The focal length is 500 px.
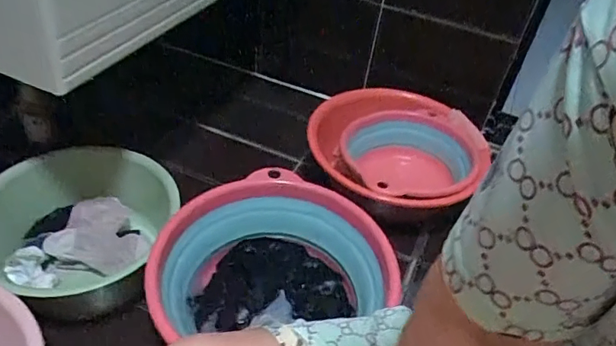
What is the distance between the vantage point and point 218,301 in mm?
796

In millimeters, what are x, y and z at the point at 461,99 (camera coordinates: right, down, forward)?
(373, -179, 1216)

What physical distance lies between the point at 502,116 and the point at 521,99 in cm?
6.3

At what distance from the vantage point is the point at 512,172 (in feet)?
0.889

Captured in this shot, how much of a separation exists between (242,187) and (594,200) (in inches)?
26.08

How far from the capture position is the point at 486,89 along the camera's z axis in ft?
3.896

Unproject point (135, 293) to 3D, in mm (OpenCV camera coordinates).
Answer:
(-281, 195, 815)

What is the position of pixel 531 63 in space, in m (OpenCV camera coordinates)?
(0.527, -0.257, 1.179)

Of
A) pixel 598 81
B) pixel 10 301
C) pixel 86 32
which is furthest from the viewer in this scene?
pixel 10 301

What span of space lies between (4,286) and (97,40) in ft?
1.158

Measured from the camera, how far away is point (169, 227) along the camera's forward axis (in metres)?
0.772

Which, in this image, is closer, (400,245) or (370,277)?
(370,277)

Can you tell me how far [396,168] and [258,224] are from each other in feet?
1.206

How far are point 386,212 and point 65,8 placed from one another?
640 mm

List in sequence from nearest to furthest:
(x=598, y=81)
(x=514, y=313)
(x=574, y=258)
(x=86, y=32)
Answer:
(x=598, y=81), (x=574, y=258), (x=514, y=313), (x=86, y=32)

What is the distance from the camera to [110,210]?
89.3cm

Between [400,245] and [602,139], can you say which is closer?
[602,139]

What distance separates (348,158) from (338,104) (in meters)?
0.118

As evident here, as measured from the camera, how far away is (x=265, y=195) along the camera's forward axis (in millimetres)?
869

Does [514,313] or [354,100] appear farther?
[354,100]

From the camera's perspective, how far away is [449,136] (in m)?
1.094

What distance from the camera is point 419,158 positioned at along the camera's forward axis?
1090 mm

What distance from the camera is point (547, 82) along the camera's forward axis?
1204 mm
